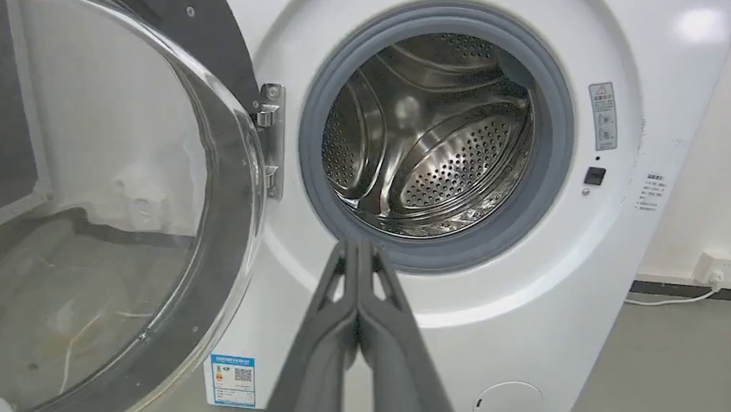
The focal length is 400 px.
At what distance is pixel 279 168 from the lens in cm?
49.9

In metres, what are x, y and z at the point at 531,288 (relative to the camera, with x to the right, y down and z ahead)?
(0.233, 0.117, 0.547)

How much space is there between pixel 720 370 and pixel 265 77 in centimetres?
117.0

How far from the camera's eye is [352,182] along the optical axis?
901 mm

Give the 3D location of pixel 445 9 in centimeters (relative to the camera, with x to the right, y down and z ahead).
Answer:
(8.5, -21.3, 43.4)

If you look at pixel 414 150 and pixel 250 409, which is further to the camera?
pixel 414 150

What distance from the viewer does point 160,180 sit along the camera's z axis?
1.031 feet

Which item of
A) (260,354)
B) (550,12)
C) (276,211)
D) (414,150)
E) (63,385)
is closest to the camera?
(63,385)

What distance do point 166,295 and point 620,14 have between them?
1.759 ft

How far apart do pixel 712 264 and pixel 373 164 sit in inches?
41.07

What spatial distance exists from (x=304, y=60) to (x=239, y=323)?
0.37m

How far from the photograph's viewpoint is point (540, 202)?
51.4cm

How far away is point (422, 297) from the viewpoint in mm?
563

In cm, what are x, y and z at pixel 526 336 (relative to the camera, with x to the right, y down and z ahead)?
(23.5, 19.2, 56.6)

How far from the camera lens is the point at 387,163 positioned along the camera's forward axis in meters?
0.88

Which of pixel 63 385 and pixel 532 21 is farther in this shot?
pixel 532 21

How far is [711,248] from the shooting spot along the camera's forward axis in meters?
1.10

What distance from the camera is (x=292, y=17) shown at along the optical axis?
0.44 metres

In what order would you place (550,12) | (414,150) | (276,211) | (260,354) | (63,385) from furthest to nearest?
(414,150) → (260,354) → (276,211) → (550,12) → (63,385)

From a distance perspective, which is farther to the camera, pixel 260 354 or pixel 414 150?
pixel 414 150

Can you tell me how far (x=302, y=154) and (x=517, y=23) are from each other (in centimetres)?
28.7

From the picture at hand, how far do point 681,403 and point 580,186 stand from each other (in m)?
0.64

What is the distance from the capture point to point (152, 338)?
343 millimetres
